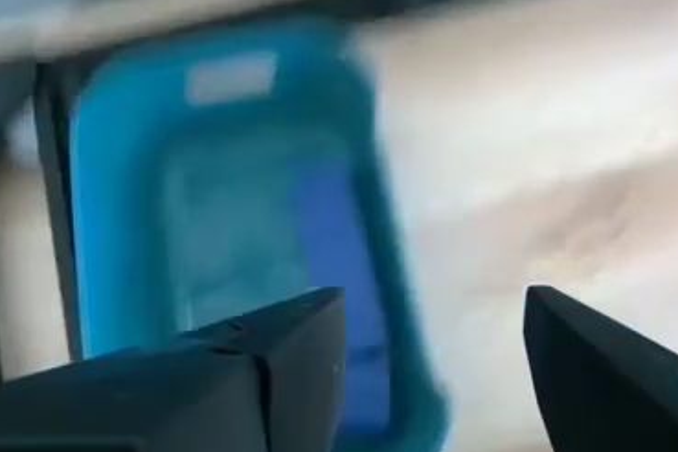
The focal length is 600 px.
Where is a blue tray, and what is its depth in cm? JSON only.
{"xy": [234, 199], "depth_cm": 24.7}
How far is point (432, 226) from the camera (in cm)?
25.3
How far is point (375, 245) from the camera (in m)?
0.243
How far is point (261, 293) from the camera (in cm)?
23.6
